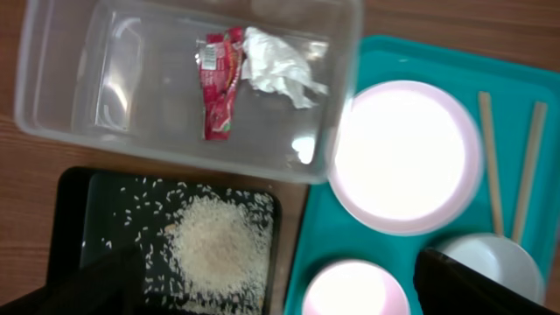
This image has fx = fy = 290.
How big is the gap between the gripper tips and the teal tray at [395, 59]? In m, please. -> about 0.344 metres
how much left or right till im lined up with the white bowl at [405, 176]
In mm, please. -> right: 159 millimetres
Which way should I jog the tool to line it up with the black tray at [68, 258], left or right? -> left
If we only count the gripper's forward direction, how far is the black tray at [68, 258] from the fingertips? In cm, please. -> about 19.7 centimetres
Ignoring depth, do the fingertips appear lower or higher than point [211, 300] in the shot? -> higher
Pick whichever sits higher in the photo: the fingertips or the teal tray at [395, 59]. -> the teal tray at [395, 59]
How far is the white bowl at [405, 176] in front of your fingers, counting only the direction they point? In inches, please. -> about 9.6 inches
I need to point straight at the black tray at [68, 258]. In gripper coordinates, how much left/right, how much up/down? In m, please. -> left: 0.274 metres, then down: 0.203 metres
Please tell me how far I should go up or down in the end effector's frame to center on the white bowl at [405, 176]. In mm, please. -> down: 107 millimetres
